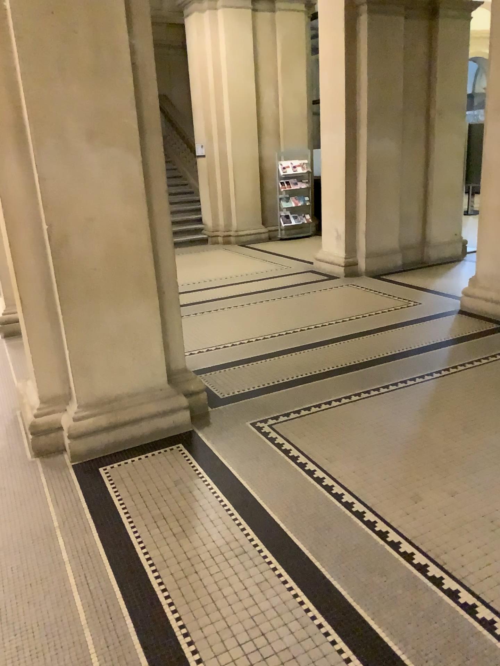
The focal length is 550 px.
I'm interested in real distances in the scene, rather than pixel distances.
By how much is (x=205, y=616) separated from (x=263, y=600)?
215 mm

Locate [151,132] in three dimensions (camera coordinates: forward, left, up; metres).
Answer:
(3.00, 0.53, 1.05)

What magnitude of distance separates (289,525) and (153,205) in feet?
5.89

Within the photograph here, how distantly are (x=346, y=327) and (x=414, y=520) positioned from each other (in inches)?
106

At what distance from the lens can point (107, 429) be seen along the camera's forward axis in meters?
3.16

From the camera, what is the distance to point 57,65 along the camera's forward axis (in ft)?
8.72

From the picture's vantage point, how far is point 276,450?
3.07 metres

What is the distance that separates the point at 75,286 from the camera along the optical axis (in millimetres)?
2957

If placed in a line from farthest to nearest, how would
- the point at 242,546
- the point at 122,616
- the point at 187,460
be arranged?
the point at 187,460, the point at 242,546, the point at 122,616

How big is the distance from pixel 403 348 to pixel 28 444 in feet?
9.37

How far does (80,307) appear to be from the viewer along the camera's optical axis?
9.84 ft

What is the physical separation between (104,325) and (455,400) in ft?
7.27

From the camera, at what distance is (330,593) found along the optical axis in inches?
80.4

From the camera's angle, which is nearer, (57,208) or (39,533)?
(39,533)

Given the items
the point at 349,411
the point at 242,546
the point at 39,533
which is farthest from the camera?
the point at 349,411

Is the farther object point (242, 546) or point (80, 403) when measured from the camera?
point (80, 403)

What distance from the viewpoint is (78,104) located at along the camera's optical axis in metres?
2.75

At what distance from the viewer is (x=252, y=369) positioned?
422 centimetres

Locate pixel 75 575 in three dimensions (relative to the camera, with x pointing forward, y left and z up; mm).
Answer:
(2227, 699, -1006)

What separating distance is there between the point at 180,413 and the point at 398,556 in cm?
155

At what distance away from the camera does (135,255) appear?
307cm

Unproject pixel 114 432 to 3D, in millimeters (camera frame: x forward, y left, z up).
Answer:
(3164, 769, -609)

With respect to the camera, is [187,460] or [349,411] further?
[349,411]
